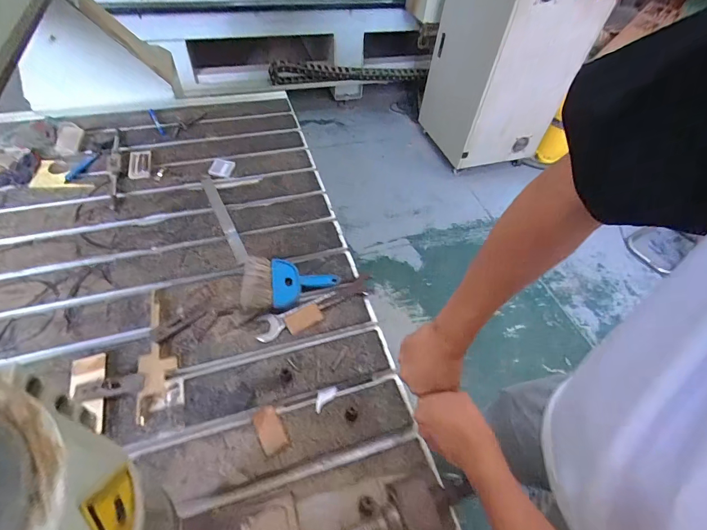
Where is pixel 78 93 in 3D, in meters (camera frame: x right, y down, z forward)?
(-0.831, -0.518, 1.089)

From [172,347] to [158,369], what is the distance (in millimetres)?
41

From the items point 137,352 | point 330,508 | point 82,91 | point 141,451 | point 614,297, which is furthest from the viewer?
point 614,297

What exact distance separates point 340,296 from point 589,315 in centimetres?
150.4

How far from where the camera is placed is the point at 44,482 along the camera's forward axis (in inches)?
5.55

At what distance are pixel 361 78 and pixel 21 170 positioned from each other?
2046 mm

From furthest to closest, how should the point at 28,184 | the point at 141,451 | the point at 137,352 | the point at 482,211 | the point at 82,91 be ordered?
the point at 482,211, the point at 82,91, the point at 28,184, the point at 137,352, the point at 141,451

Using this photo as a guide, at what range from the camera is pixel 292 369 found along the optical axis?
0.627 m

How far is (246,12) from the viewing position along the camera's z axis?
1.694m

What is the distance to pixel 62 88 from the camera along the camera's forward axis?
1.062 metres

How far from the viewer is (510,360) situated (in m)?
1.549

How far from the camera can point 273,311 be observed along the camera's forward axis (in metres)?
0.683

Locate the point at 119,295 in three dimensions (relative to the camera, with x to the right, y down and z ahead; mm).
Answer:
(-448, 59, 691)

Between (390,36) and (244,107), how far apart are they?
1.723m

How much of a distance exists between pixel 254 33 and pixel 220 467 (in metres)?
2.033

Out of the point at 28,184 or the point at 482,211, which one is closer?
the point at 28,184

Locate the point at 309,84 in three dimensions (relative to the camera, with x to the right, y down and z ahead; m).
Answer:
(-0.279, -1.154, 2.305)

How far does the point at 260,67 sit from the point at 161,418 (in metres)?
2.057

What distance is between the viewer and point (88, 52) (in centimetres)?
100.6

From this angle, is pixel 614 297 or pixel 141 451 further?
pixel 614 297

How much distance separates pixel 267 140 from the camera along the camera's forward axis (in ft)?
3.490

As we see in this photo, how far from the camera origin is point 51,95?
1.068m

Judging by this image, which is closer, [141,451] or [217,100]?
[141,451]
